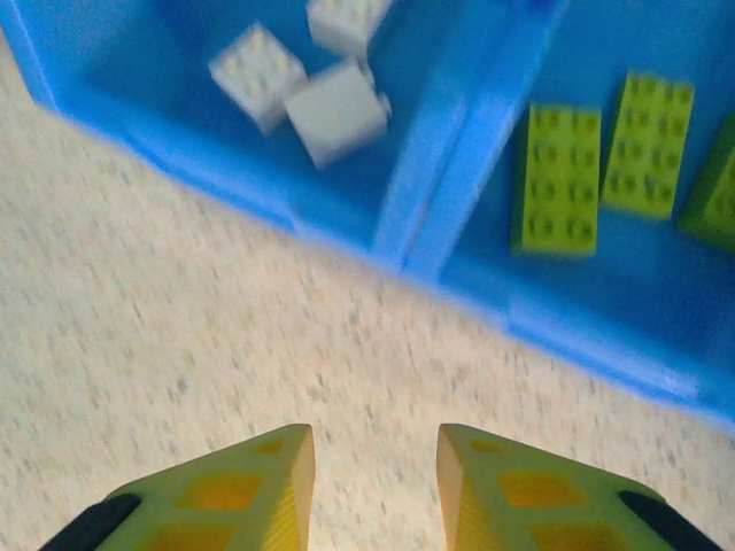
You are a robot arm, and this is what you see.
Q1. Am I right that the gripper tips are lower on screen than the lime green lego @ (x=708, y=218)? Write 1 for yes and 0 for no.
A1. 1

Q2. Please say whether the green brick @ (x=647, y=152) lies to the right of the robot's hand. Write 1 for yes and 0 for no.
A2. 1

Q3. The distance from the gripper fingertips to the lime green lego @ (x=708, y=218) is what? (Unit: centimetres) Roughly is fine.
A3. 18 centimetres

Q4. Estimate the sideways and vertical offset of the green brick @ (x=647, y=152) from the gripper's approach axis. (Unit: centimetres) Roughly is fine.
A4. right 12 centimetres / up 4 centimetres

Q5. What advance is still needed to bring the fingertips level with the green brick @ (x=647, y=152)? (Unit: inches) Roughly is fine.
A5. 5 inches

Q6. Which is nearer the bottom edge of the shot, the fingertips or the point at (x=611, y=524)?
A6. the point at (x=611, y=524)

